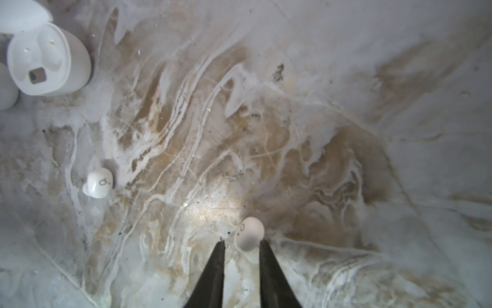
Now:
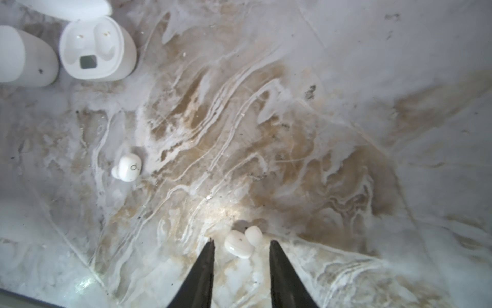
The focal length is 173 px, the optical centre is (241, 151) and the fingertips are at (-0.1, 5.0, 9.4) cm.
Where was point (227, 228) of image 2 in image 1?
[209, 235]
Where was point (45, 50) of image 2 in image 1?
[3, 70]
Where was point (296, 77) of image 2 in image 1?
[261, 58]
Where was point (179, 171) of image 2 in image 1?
[152, 180]
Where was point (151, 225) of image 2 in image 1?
[132, 240]
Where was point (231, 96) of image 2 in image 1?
[193, 90]
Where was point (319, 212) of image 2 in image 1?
[305, 207]
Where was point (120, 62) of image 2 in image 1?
[69, 71]
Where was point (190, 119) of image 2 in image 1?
[155, 123]
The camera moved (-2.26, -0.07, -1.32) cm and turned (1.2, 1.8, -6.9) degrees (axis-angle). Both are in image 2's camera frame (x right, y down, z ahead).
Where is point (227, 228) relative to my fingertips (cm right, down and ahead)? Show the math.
Match in image 1: (209, 235)
Lens distortion: small
Without the rotation = (209, 235) rotated by (-1.2, -1.8, 6.9) degrees = (193, 235)
Disparity in x = 193 − 227 = -34 px
Pixels from centre = 193 − 241 = -48 px
Depth = (focal length × move right − pixels from centre × move ahead) ÷ disparity = (173 × (-2.26) − (-48) × (-1.32)) ÷ (-34) = (-390.98 − 63.36) ÷ (-34) = -454.34 ÷ (-34) = 13.4 cm
Right of the camera ≈ -1.1 cm
Down from the camera ≈ 5.6 cm
From the fingertips = (right, down, depth) − fingertips = (-1.1, 5.6, 13.4) − (-0.1, 5.0, 9.4) = (-1.0, 0.6, 4.0) cm
Would closing now pinch that exact spot? no
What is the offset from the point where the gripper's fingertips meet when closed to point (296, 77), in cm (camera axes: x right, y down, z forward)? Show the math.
Match in image 1: (261, 58)
Lens distortion: small
Without the rotation = (261, 58) rotated by (-1.2, -1.8, 6.9) degrees = (266, 66)
Disparity in x = 266 − 296 = -30 px
Pixels from centre = 266 − 241 = 25 px
Depth = (focal length × move right − pixels from centre × move ahead) ÷ disparity = (173 × (-2.26) − 25 × (-1.32)) ÷ (-30) = (-390.98 − (-33)) ÷ (-30) = -357.98 ÷ (-30) = 11.9 cm
Right of the camera ≈ 3.8 cm
Down from the camera ≈ -4.8 cm
From the fingertips = (right, down, depth) − fingertips = (3.8, -4.8, 11.9) − (-0.1, 5.0, 9.4) = (3.9, -9.8, 2.5) cm
Would closing now pinch that exact spot? no
